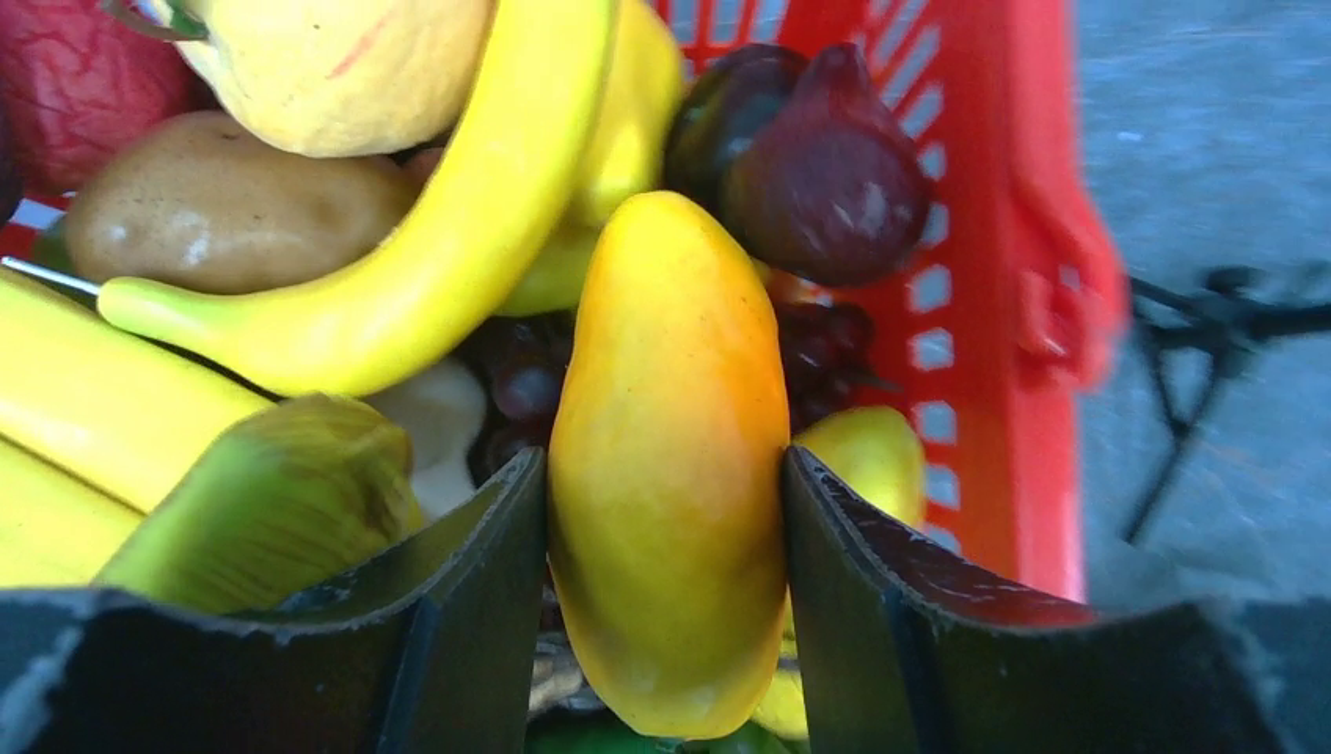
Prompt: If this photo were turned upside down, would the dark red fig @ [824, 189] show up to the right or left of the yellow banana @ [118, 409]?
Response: left

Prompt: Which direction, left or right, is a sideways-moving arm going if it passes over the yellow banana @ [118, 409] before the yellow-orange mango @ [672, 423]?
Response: right

